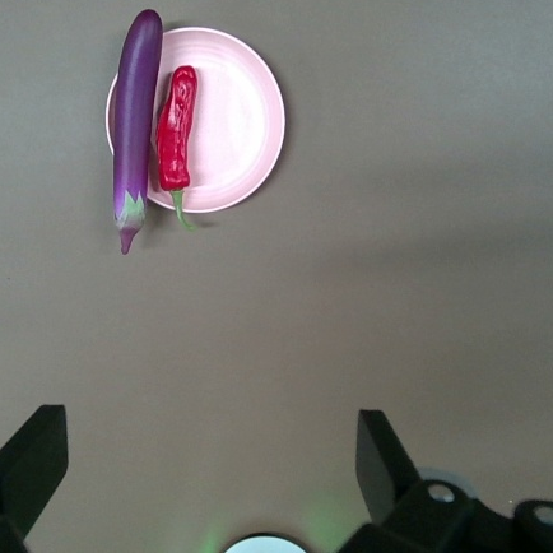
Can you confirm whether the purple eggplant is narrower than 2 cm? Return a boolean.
false
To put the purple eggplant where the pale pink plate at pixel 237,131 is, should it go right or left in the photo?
right
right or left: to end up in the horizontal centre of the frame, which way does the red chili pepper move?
right
